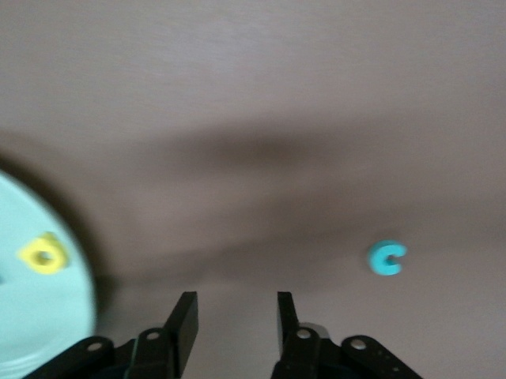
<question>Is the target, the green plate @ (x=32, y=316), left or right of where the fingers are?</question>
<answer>Left.</answer>
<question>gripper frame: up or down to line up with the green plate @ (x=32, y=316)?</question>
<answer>Down.</answer>
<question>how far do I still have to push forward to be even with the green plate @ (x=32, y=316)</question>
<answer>Approx. 5 centimetres.</answer>
